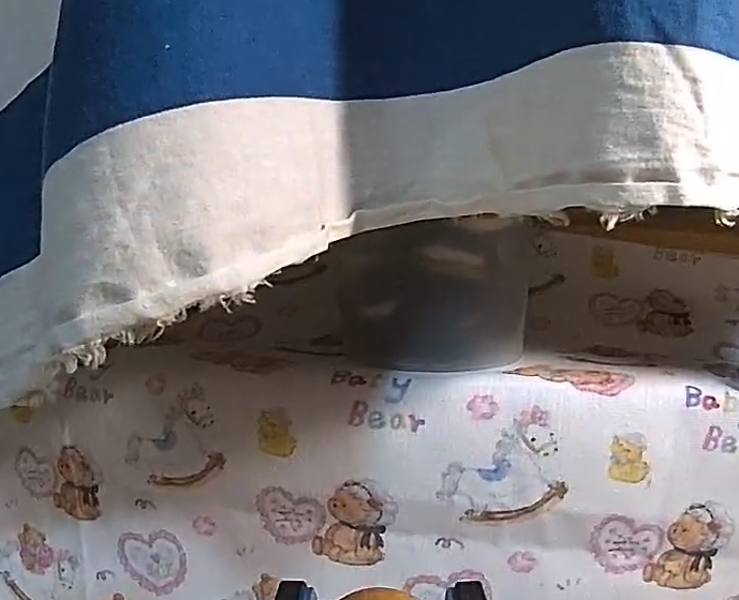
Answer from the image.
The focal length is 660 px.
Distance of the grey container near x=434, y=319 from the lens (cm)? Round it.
25 centimeters.
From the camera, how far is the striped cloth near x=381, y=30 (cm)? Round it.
20 centimeters.
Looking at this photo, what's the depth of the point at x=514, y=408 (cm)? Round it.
23 centimeters.
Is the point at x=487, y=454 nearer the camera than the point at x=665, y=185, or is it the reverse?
The point at x=665, y=185.
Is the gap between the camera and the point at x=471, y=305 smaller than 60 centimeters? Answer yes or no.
Yes.
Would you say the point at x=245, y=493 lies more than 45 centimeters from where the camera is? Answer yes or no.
No.
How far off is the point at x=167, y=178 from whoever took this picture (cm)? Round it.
15 centimeters.
